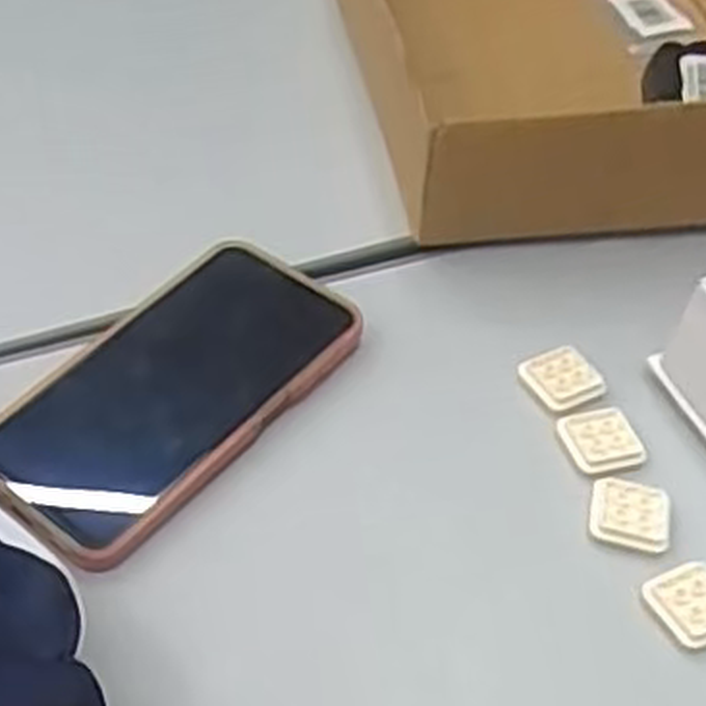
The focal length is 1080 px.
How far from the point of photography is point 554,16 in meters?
0.65

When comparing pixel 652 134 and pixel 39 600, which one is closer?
pixel 39 600

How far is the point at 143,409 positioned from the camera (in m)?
0.44

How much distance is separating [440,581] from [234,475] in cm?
9.2

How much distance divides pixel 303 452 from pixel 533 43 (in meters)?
0.32

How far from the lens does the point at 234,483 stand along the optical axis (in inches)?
16.99

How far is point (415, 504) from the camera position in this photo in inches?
16.75

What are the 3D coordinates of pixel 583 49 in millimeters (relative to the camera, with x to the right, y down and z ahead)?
(125, -169, 645)

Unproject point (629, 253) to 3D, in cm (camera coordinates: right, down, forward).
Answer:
(12.6, -4.5, 54.0)

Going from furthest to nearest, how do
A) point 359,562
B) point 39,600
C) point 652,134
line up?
point 652,134 → point 359,562 → point 39,600

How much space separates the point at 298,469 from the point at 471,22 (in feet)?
1.07

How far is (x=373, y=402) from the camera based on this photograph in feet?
1.52

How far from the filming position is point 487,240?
0.53 meters

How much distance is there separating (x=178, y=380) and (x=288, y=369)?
0.05m

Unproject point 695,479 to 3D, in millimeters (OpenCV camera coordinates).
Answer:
(133, 51, 456)

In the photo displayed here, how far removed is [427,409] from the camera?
462 mm

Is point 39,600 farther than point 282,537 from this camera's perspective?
No

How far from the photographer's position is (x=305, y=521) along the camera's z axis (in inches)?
16.44

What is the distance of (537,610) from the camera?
1.319ft

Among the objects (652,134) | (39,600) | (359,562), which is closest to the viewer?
(39,600)

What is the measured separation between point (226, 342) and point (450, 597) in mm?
143

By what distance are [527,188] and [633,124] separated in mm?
49
